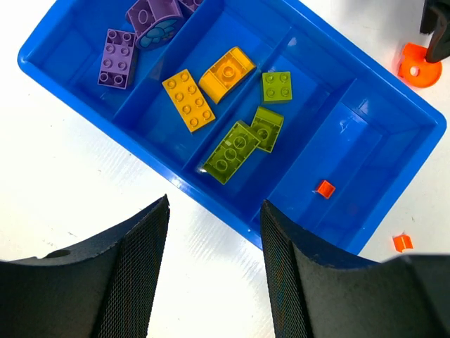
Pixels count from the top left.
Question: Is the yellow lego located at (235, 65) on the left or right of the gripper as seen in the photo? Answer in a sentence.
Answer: Compared with the jaws, the yellow lego located at (235, 65) is off to the right.

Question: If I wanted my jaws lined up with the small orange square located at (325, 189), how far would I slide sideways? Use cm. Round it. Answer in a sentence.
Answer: Taken left-right from the claw, the small orange square located at (325, 189) is located 12cm to the right.

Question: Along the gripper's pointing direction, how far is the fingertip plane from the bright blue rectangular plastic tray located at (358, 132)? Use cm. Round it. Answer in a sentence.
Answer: To be level with the bright blue rectangular plastic tray, the gripper must still advance 17cm.

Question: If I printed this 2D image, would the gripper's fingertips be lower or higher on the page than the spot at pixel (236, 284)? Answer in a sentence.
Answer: The gripper's fingertips are higher in the 2D image.

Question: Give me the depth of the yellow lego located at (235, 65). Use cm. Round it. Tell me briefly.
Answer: The yellow lego located at (235, 65) sits 30cm from the camera.

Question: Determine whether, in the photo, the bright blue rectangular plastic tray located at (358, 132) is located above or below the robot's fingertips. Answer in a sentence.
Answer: The bright blue rectangular plastic tray located at (358, 132) appears above the robot's fingertips in the photo.

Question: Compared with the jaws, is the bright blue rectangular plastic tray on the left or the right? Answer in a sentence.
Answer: From the hand's current position, the bright blue rectangular plastic tray is to the right.

